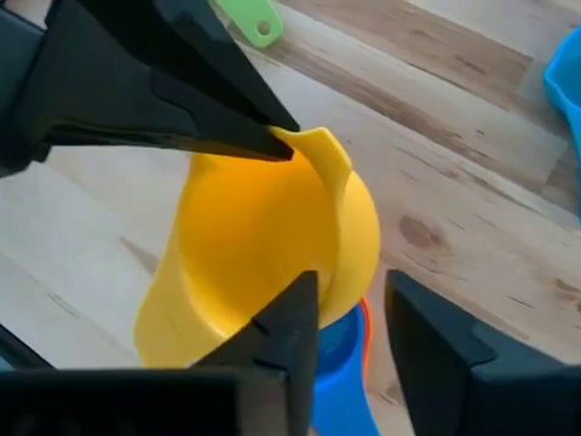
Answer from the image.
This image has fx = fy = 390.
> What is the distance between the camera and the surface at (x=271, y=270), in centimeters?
15.3 cm.
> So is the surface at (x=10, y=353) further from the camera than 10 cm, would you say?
Yes.
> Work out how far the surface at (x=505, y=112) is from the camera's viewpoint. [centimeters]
27.4 cm.
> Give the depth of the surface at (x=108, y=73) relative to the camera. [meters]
0.089 m.
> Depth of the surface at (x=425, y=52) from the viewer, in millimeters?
293 mm.
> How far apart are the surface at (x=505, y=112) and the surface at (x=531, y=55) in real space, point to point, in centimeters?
4.7 cm.
